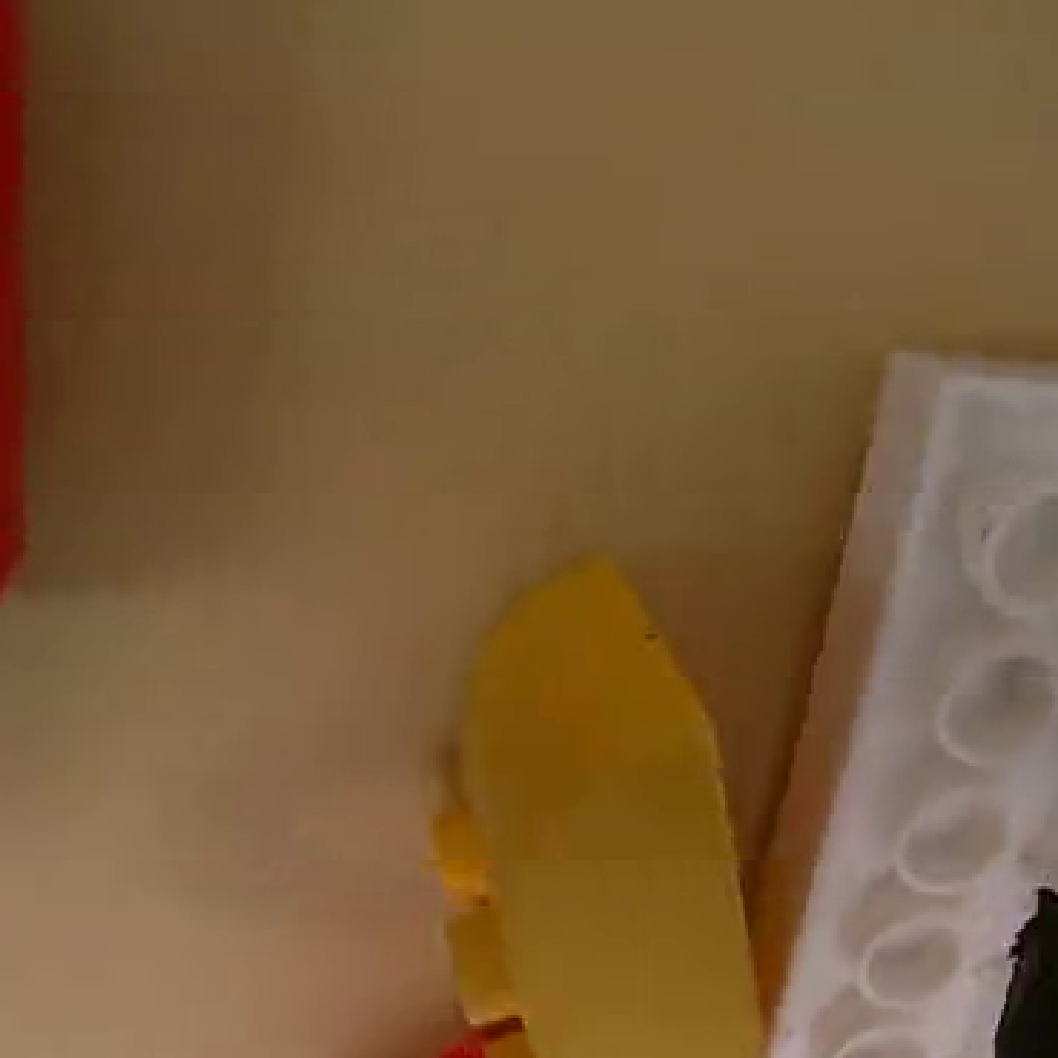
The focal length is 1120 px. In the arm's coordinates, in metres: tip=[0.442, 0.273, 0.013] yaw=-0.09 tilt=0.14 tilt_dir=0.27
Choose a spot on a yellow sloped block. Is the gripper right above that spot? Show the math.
Yellow sloped block: at (620, 904)
Going straight down, the gripper lands at: (433, 857)
Error right in the picture ~ 0.013 m
Error up in the picture ~ 0.009 m, after correcting for the viewing angle (in raw pixels, the point is below the landing spot)
Picture right, in the arm's axes = (cos(yaw), sin(yaw)) = (cos(-0.09), sin(-0.09)) = (0.996, -0.090)
Picture up, in the arm's axes = (-sin(yaw), cos(yaw)) = (0.090, 0.996)
Move = error right * picture right + error up * picture up = 0.013 * (0.996, -0.090) + 0.009 * (0.090, 0.996) = (0.014, 0.008) m
Goal = tip + move = (0.442, 0.273) + (0.014, 0.008) = (0.456, 0.281) m
Distance to move = sqrt(0.014**2 + 0.008**2) = 0.016 m
Lined up (within 0.02 m)? 0.016 < 0.02, so yes
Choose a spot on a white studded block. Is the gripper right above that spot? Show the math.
White studded block: at (1004, 758)
Going straight down, the gripper lands at: (433, 857)
Error right in the picture ~ 0.056 m
Error up in the picture ~ 0.010 m
Picture right, in the arm's axes = (cos(yaw), sin(yaw)) = (cos(-0.09), sin(-0.09)) = (0.996, -0.090)
Picture up, in the arm's axes = (-sin(yaw), cos(yaw)) = (0.090, 0.996)
Move = error right * picture right + error up * picture up = 0.056 * (0.996, -0.090) + 0.010 * (0.090, 0.996) = (0.057, 0.005) m
Goal = tip + move = (0.442, 0.273) + (0.057, 0.005) = (0.499, 0.278) m
Distance to move = sqrt(0.057**2 + 0.005**2) = 0.057 m
Lined up (within 0.02 m)? 0.057 >= 0.02, so no
